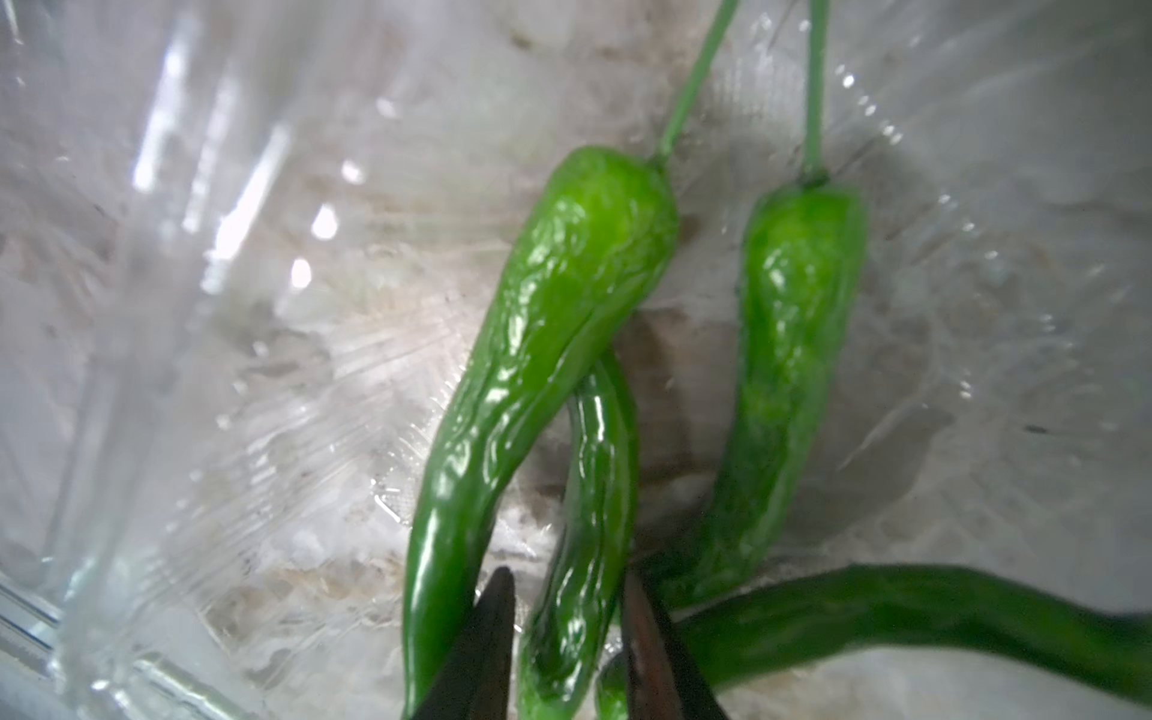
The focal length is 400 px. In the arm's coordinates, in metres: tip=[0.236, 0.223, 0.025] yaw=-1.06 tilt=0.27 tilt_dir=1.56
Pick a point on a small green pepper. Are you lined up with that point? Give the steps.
Small green pepper: pixel (578, 641)
Where the gripper would land: (570, 587)
Error right in the picture ≈ 0.003 m
Error up in the picture ≈ -0.004 m
Picture right, in the arm's axes = (cos(yaw), sin(yaw)) = (cos(-1.06), sin(-1.06)) = (0.489, -0.872)
Picture up, in the arm's axes = (-sin(yaw), cos(yaw)) = (0.872, 0.489)
Move = error right * picture right + error up * picture up = 0.003 * (0.489, -0.872) + (-0.004) * (0.872, 0.489) = (-0.002, -0.005) m
Target = tip + move = (0.236, 0.223) + (-0.002, -0.005) = (0.234, 0.218) m
Distance to move = sqrt((-0.002)^2 + (-0.005)^2) = 0.005 m
Lined up (within 0.02 m)? 0.005 < 0.02, so yes
